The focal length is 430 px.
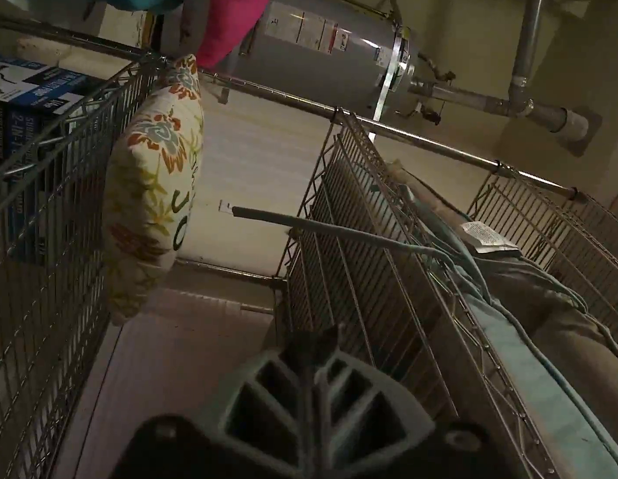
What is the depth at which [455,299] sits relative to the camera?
14.16 inches

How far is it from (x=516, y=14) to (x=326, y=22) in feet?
4.689

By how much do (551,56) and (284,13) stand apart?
1987mm

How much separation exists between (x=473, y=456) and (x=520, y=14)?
332.0cm

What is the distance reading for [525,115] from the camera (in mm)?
2432

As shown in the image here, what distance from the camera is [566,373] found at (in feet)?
1.282

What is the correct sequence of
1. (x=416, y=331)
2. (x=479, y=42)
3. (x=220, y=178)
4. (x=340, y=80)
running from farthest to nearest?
(x=479, y=42) → (x=340, y=80) → (x=220, y=178) → (x=416, y=331)

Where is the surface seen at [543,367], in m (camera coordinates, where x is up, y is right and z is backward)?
(-0.107, 0.197, -0.339)

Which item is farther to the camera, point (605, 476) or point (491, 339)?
point (491, 339)

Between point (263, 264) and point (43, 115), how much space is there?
748mm

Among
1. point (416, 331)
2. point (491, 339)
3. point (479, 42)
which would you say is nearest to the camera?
point (491, 339)

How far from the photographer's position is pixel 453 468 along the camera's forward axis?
0.068m

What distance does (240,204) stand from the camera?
141.8cm

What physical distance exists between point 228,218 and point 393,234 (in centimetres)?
88.4

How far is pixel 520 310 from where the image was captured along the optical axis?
463 millimetres

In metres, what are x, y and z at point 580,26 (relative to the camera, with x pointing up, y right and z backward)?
(1.433, 1.836, -2.574)

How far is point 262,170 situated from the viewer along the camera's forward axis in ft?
5.621

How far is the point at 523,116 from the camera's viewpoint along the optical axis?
8.000 ft

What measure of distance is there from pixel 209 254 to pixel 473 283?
82.7 centimetres

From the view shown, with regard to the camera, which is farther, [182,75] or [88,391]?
[88,391]

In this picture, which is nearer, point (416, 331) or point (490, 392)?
point (490, 392)

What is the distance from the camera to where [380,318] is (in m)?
0.497

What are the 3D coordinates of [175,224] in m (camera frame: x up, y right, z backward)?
(0.020, -0.178, -0.563)
